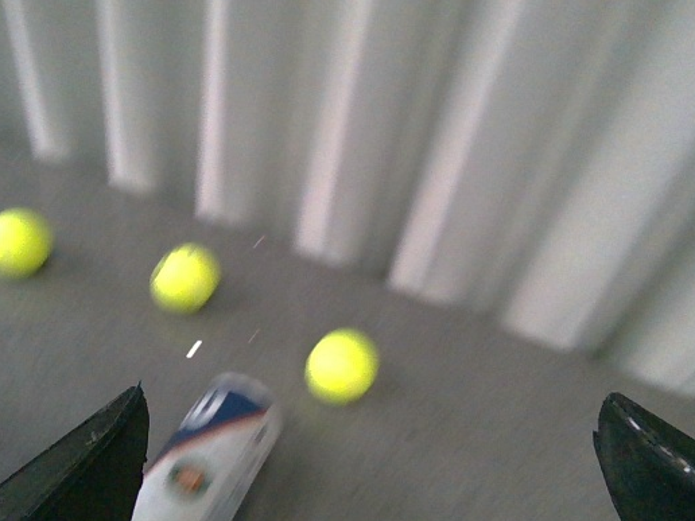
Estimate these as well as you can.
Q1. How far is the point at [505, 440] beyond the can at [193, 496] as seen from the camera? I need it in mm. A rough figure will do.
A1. Approx. 197 mm

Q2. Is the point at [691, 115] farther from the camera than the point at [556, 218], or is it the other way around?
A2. The point at [556, 218]

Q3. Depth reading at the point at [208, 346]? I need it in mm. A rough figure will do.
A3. Approx. 558 mm

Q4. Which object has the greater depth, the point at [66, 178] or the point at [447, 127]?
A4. The point at [66, 178]

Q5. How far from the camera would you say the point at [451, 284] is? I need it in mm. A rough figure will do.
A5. Approx. 698 mm

